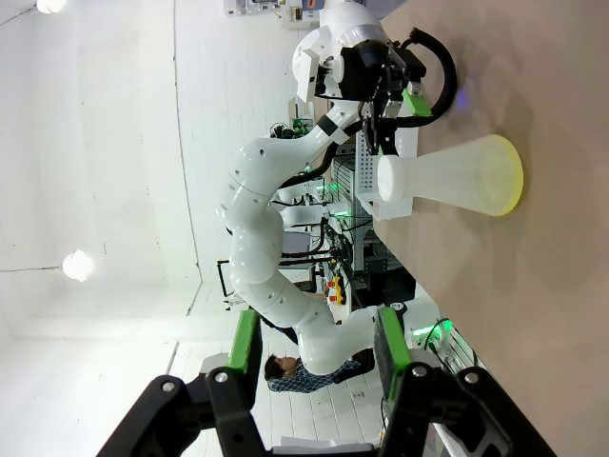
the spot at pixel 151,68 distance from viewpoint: 3.64 m
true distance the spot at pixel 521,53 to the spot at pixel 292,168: 0.44 m
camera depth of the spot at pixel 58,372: 2.82 m
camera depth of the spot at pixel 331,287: 2.15 m
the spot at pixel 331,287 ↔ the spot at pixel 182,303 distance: 2.85 m
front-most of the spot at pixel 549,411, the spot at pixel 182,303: the spot at pixel 549,411
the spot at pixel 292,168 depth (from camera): 0.63 m
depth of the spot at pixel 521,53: 0.31 m
